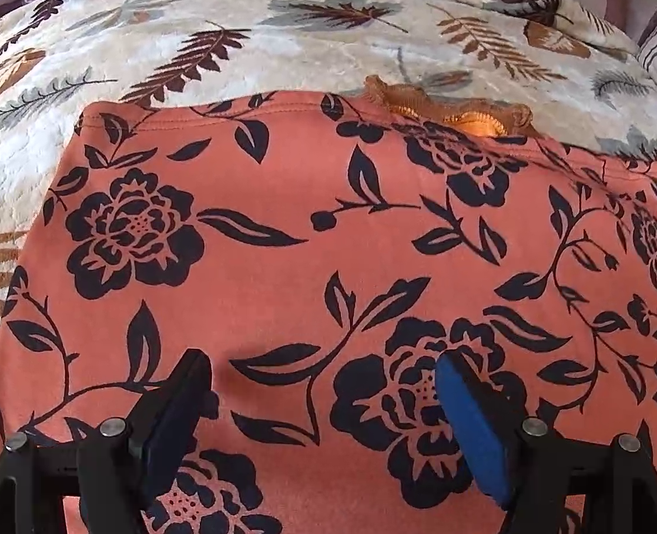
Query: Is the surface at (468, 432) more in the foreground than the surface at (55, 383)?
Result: Yep
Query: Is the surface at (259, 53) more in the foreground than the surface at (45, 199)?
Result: Nope
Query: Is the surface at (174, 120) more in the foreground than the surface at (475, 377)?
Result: Nope
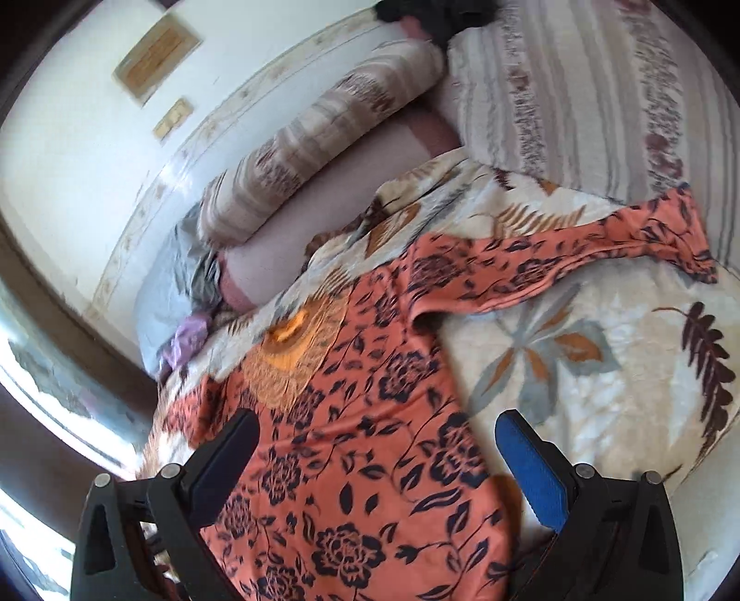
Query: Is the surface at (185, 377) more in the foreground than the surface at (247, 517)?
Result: Nope
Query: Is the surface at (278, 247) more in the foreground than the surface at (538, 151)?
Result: Nope
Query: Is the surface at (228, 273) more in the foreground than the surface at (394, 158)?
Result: Nope
